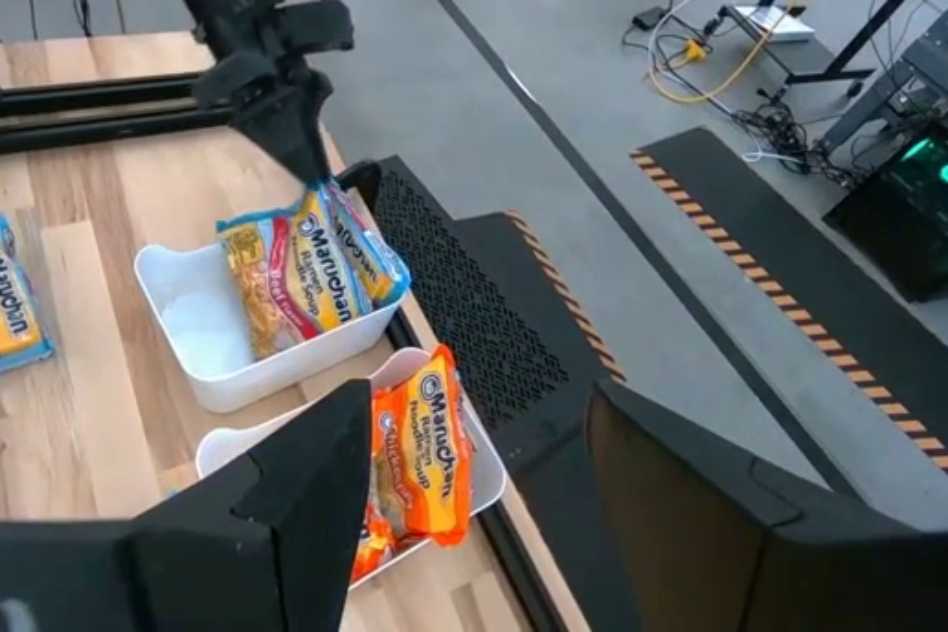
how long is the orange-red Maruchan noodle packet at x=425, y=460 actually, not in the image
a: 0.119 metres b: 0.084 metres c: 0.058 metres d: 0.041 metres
a
